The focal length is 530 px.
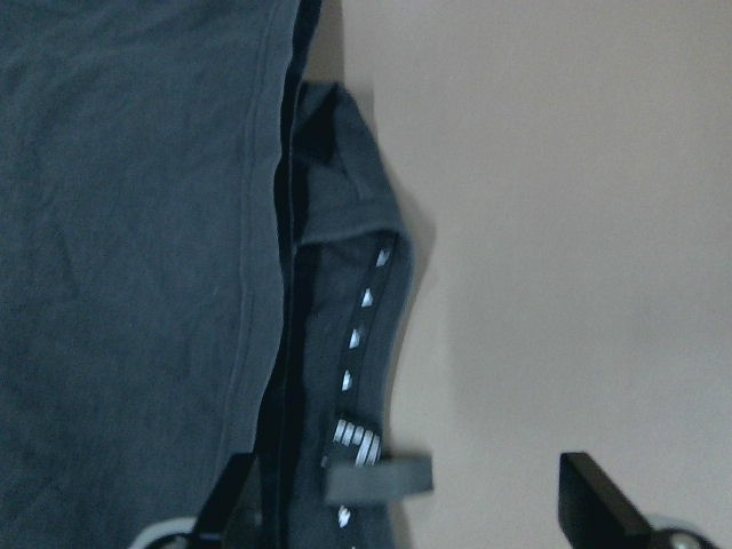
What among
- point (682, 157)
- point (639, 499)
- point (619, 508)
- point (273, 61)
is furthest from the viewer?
point (273, 61)

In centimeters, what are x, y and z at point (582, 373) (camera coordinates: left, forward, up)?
(-10.0, 24.6, -4.7)

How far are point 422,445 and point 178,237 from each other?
0.154m

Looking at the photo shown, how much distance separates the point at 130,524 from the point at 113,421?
4.6 centimetres

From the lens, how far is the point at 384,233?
0.872 feet

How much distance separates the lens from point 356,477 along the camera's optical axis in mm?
234

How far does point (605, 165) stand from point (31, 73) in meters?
0.312

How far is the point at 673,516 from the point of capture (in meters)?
0.230

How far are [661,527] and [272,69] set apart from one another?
263 mm

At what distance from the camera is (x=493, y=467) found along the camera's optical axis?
0.785ft

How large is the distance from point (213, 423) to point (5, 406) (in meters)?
0.102

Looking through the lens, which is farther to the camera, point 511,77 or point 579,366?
point 511,77

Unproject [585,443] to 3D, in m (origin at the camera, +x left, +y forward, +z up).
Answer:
(-0.098, 0.239, -0.077)

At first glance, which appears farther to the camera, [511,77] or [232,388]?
[511,77]

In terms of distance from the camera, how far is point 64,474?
0.243m

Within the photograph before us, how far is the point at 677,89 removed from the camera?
266 mm

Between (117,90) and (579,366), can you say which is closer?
(579,366)

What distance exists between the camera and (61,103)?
28.8 centimetres

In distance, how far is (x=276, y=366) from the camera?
249 millimetres

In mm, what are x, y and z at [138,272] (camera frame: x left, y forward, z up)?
(111, 256, 0)

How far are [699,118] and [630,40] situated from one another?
2.12 inches

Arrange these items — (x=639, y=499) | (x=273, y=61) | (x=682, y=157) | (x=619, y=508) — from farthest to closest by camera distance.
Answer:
(x=273, y=61) > (x=682, y=157) > (x=639, y=499) > (x=619, y=508)

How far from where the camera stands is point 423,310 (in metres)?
0.261
